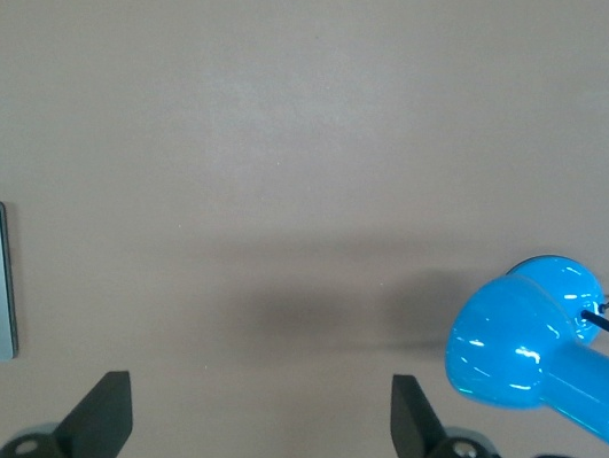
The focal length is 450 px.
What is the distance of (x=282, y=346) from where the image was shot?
587mm

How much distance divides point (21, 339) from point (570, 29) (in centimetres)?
80.2

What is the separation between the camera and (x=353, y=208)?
562 mm

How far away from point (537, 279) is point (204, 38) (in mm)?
512

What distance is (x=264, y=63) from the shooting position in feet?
1.758

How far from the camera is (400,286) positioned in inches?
22.73

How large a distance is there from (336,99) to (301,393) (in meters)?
0.385

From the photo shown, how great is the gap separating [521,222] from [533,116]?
0.132 meters

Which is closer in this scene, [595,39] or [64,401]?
[595,39]

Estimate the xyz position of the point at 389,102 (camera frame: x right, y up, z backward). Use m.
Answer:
(0.104, 0.155, -0.544)

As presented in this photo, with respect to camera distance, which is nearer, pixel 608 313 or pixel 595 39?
pixel 595 39

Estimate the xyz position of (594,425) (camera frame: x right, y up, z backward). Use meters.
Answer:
(0.194, -0.131, -0.300)

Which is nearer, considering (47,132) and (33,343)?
(47,132)

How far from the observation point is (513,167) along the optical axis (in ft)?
1.825

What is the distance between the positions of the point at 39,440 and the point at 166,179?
0.476m

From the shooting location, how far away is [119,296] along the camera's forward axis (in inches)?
22.72

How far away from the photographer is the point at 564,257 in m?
0.574

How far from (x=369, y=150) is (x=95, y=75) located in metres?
0.352

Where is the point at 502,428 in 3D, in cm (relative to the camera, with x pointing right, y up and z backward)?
(26.9, -27.0, -60.6)

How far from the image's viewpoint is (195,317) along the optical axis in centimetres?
58.1

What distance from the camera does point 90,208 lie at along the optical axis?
56.0 cm
